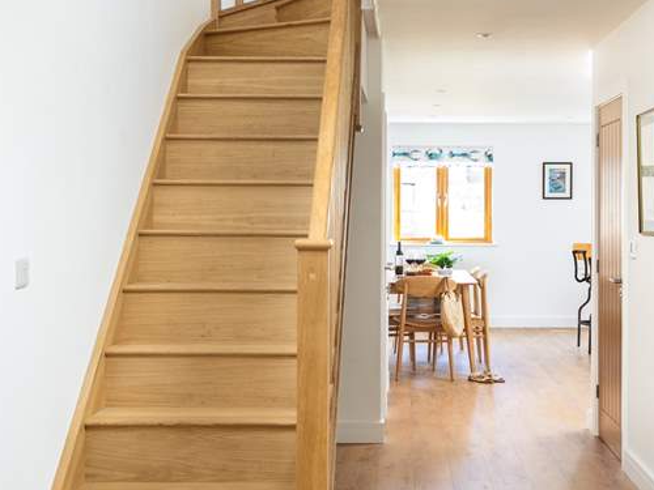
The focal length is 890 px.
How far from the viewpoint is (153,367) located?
3.17 m

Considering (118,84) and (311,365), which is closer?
(311,365)

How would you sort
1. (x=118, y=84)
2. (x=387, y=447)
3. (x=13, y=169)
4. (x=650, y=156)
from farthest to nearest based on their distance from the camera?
(x=387, y=447) > (x=650, y=156) > (x=118, y=84) > (x=13, y=169)

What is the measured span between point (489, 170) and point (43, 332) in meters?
8.45

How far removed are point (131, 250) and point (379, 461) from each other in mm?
1987

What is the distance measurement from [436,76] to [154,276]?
3.79 metres

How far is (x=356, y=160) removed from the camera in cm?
523

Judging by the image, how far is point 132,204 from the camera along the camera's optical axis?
11.7ft

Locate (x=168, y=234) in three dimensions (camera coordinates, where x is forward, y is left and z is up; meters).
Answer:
(3.60, 0.62, 0.04)

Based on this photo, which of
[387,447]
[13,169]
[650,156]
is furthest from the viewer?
[387,447]

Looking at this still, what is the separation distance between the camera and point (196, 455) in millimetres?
2945

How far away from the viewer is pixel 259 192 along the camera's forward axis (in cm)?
373

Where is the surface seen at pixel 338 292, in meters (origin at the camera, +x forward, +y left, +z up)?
(3.22, -0.05, -0.17)

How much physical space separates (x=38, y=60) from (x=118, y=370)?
1124 millimetres

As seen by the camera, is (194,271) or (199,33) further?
(199,33)

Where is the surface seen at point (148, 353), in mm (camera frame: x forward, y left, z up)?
(3160, 612, -379)

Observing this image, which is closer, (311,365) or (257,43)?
(311,365)

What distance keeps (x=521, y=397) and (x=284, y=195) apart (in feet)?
11.3

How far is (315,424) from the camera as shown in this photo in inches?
98.2

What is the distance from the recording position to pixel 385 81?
6980 mm

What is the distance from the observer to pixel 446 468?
181 inches

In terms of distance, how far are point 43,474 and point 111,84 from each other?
4.54 ft

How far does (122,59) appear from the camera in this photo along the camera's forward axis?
11.1ft
